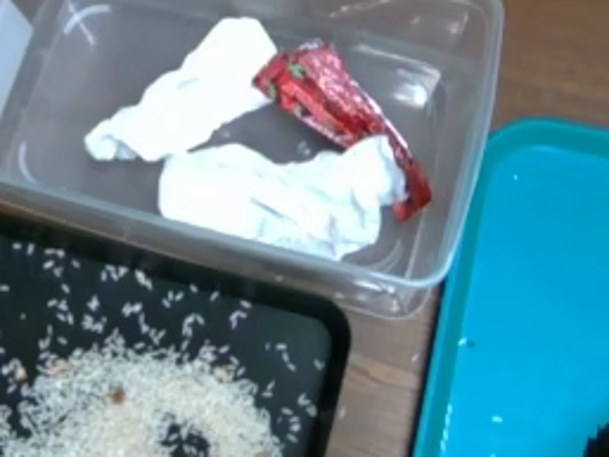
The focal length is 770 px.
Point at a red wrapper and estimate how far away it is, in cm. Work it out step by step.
Position in the image: (304, 81)
Endpoints: (279, 53), (430, 193)
Size in pixels = √((430 - 279)² + (193 - 53)²) = 206 px
Actual size ≈ 13.3 cm
Depth = focal length × actual size / size in pixels = 770 × 13.3 / 206 = 49.7 cm
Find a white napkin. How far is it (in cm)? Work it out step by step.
Position in the image: (200, 95)
Endpoints: (130, 158), (270, 40)
Size in pixels = √((270 - 130)² + (158 - 40)²) = 183 px
Actual size ≈ 12.8 cm
Depth = focal length × actual size / size in pixels = 770 × 12.8 / 183 = 53.9 cm
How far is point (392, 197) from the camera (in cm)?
48.6
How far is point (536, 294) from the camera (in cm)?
49.0
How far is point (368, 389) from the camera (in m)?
0.486
